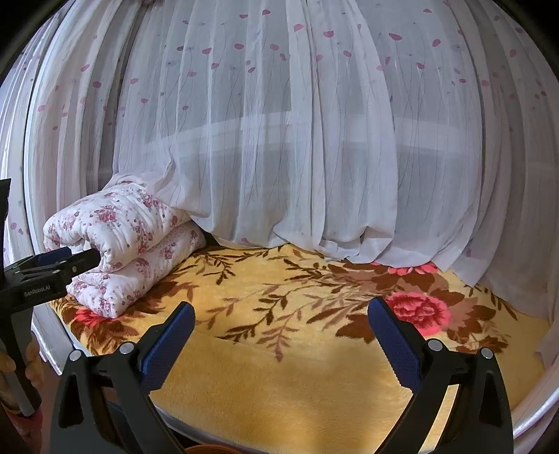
Along the camera's viewing axis, the spot at (348, 343) is 384 mm out.
As the crow flies, the spot at (446, 274) to the spot at (452, 341) is 301 mm.
As the crow flies, the spot at (358, 356) to the spot at (251, 285) is 354 mm.
The spot at (452, 341) appears at a camera distance of 313 mm.
The spot at (348, 343) and the spot at (247, 251) are 536 mm apart.
